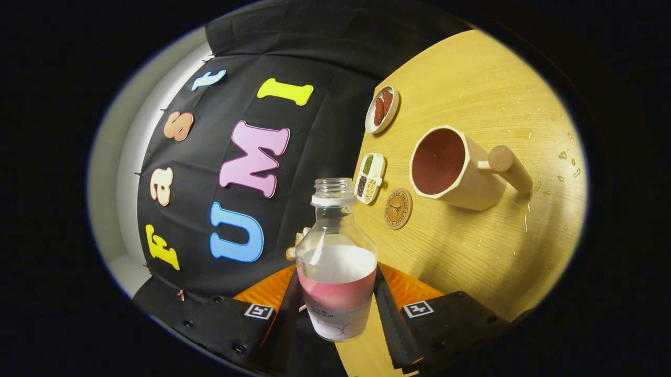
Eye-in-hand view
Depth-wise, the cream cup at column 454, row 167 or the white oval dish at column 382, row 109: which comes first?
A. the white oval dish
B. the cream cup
B.
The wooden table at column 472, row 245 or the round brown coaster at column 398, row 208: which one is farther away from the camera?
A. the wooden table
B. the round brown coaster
B.
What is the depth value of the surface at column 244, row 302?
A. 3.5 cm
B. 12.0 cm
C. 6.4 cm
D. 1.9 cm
C.
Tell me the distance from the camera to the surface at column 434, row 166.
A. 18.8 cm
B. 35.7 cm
A.
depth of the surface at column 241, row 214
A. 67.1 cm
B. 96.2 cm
A.
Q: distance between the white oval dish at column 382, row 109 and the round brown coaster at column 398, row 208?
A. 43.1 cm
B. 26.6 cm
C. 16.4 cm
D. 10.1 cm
A.
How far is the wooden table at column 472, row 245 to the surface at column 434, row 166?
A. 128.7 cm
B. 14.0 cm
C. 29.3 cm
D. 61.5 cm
B.
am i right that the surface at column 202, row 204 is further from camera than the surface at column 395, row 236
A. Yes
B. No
A.
